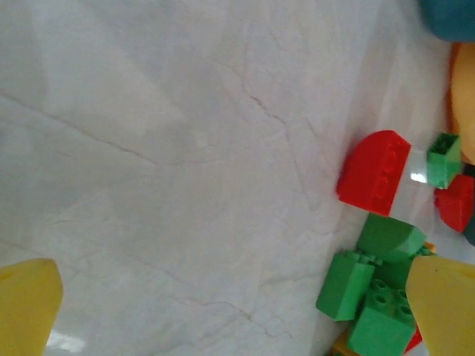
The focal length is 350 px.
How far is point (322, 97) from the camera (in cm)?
18.4
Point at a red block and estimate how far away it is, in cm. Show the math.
Location: (372, 170)
Endpoints: (360, 208), (385, 131)
Size in pixels = √((385 - 360)² + (208 - 131)²) = 81 px
Physical size ≈ 4.7 cm
Distance = focal length · physical size / size in pixels = 350 · 4.7 / 81 = 20.3 cm
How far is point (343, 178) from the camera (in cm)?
21.0
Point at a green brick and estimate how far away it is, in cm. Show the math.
Location: (348, 276)
Endpoints: (332, 318), (358, 253)
Size in pixels = √((358 - 332)² + (318 - 253)²) = 70 px
Physical size ≈ 4.4 cm
Distance = focal length · physical size / size in pixels = 350 · 4.4 / 70 = 22.0 cm
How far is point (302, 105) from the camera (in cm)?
17.5
